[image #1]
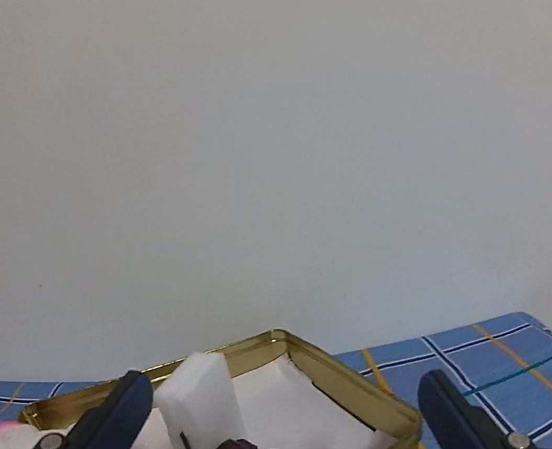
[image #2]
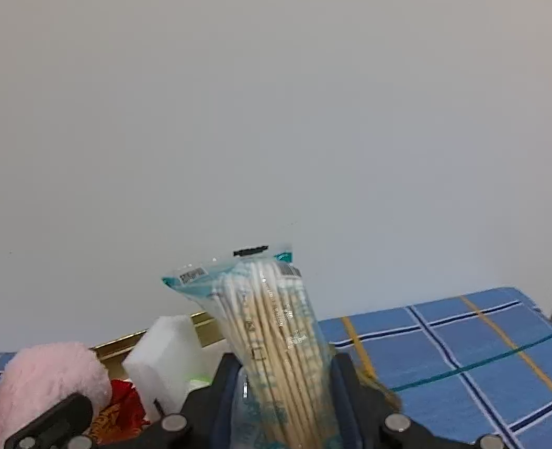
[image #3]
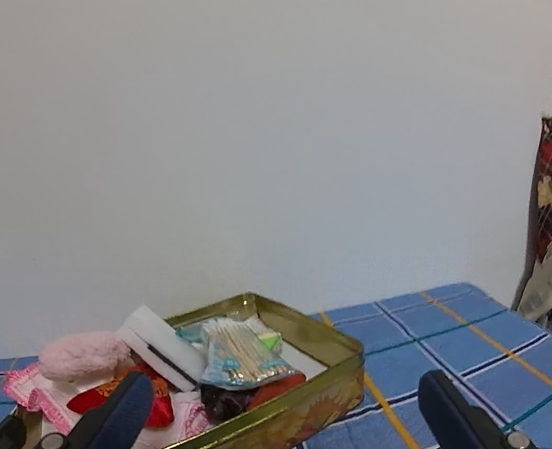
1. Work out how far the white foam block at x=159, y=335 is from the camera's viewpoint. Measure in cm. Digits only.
24.7
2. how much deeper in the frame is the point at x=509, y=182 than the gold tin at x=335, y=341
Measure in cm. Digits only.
18.7
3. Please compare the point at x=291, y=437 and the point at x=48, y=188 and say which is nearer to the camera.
point at x=291, y=437
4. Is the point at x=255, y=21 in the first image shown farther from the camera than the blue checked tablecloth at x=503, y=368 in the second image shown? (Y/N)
Y
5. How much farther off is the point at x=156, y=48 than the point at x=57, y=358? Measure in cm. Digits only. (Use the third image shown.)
15.4
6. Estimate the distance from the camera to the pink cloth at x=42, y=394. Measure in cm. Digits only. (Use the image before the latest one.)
9.8
